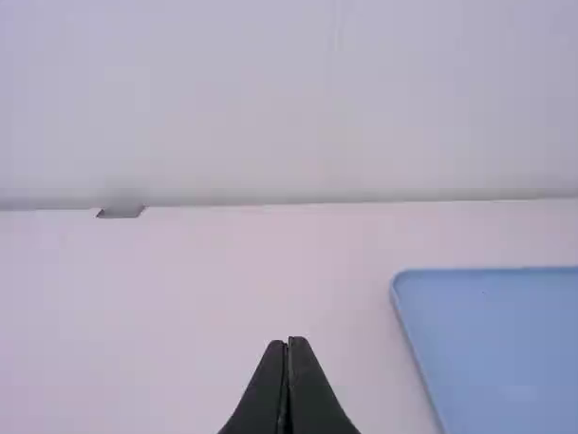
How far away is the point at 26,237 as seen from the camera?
50.0 centimetres

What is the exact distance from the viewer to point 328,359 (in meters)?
0.330

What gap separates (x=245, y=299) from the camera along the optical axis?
1.302 ft

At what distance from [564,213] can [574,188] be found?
8.5cm

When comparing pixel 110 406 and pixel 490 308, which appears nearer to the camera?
pixel 110 406

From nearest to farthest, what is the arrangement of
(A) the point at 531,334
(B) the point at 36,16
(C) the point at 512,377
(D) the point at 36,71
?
(C) the point at 512,377, (A) the point at 531,334, (B) the point at 36,16, (D) the point at 36,71

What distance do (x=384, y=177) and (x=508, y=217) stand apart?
18.8cm

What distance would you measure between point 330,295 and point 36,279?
33.7 centimetres

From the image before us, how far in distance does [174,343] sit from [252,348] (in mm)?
75

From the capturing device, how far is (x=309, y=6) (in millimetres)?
474

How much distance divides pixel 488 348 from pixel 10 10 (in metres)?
0.674

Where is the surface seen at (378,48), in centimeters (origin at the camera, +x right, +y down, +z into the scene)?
(11.9, -22.4, 49.9)

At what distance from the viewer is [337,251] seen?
47.3 cm

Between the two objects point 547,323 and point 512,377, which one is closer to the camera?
point 512,377

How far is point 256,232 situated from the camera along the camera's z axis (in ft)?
1.677

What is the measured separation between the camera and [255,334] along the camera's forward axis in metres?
0.355

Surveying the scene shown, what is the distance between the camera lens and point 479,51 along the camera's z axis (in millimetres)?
501

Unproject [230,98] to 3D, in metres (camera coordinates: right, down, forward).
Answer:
(-0.084, -0.168, 0.530)

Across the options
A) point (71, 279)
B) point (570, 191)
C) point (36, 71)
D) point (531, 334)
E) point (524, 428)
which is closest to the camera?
point (524, 428)

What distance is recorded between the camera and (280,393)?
6.7 centimetres

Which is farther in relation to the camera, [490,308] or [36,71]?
[36,71]

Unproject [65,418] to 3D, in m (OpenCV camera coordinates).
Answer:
(-0.174, 0.156, 0.282)

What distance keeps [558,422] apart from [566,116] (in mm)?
455
